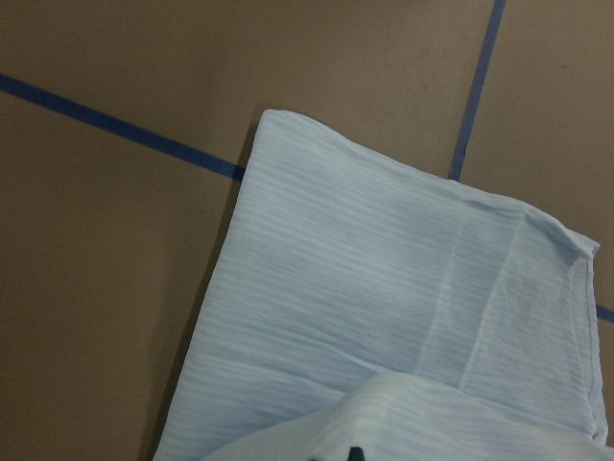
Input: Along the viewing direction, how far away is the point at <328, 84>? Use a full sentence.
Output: The point at <328, 84> has a depth from the camera of 0.325 m.
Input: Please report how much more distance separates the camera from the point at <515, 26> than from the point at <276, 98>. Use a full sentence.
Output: Relative to the camera, the point at <515, 26> is deeper than the point at <276, 98> by 0.054 m.
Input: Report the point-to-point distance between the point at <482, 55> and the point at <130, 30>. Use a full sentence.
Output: The Euclidean distance from the point at <482, 55> to the point at <130, 30> measures 0.266 m.
